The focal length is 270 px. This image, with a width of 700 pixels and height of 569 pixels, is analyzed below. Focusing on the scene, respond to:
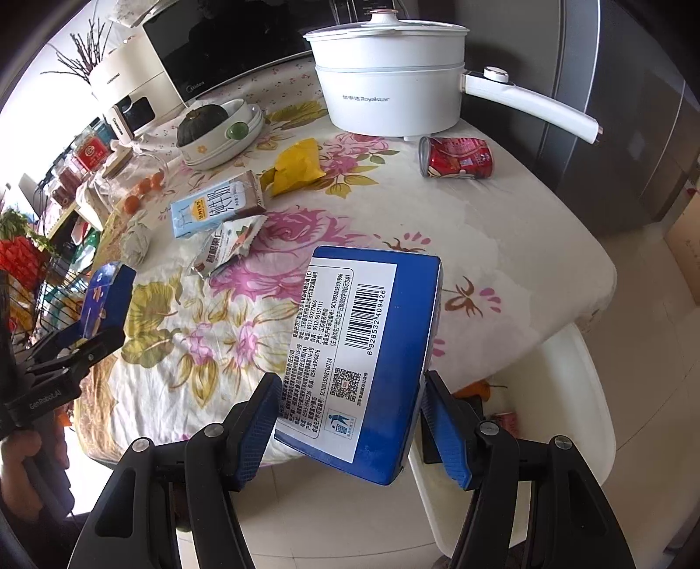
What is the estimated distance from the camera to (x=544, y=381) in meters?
0.294

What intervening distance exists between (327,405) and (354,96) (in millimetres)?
357

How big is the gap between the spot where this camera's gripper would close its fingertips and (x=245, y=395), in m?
0.129

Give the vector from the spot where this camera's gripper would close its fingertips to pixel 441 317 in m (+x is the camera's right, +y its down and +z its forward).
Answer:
(0.071, -0.029, 0.079)

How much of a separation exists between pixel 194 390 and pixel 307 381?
18.6 cm

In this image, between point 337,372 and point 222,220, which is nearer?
point 337,372

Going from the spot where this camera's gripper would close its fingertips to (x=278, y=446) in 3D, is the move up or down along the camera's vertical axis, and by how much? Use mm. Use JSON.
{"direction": "down", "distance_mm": 76}

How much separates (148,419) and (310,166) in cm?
35.6

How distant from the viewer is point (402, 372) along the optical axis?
92mm

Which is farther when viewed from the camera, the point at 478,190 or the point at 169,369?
the point at 478,190

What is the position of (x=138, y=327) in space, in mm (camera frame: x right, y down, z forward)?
(-278, 25, 270)

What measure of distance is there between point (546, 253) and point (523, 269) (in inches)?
1.59

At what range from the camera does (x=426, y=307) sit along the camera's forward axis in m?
0.095

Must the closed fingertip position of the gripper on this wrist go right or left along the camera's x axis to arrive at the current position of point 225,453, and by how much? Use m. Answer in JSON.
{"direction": "left", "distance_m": 0.039}

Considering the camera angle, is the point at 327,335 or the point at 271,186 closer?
the point at 327,335

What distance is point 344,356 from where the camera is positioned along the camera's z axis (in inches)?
4.02

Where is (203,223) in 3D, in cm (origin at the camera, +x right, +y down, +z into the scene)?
(-17.6, -9.9, 27.3)

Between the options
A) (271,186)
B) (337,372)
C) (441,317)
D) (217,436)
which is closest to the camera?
(217,436)

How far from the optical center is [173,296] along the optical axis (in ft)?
0.915

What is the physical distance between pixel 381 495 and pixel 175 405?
0.390 metres

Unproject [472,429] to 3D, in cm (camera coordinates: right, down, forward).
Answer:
(3.8, 3.8, 7.3)

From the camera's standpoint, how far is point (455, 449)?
0.233 ft

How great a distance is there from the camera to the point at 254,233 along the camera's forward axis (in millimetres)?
259

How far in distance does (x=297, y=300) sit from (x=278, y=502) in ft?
1.489

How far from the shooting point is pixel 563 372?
0.250 metres

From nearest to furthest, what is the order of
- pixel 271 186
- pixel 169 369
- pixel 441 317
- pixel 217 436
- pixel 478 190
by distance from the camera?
pixel 217 436 → pixel 441 317 → pixel 169 369 → pixel 478 190 → pixel 271 186

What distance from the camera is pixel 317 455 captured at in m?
0.097
